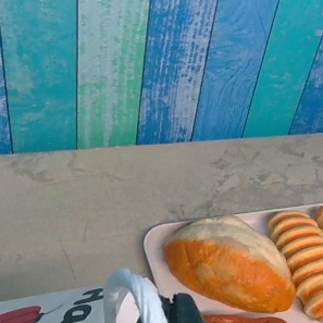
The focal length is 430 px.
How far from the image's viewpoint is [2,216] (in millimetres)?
518

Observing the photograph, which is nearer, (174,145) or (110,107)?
(110,107)

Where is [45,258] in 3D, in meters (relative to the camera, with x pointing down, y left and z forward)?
(0.109, 0.131, 0.479)

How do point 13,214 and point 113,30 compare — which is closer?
point 13,214

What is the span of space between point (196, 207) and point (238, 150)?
6.40 inches

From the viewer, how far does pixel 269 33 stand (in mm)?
635

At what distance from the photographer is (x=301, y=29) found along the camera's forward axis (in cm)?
64.6

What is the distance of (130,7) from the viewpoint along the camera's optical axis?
0.556 meters

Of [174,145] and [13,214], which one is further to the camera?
[174,145]

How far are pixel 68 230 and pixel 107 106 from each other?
207 millimetres

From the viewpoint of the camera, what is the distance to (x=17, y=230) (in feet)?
1.653

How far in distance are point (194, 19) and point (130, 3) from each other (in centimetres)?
9.3

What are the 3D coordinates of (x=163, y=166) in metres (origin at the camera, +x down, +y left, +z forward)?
(0.008, -0.003, 0.634)

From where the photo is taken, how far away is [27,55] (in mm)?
557

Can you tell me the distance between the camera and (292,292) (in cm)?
45.0

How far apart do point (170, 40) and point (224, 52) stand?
90 mm

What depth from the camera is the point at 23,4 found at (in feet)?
1.700

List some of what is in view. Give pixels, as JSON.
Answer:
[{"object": "string handle", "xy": [144, 311]}]
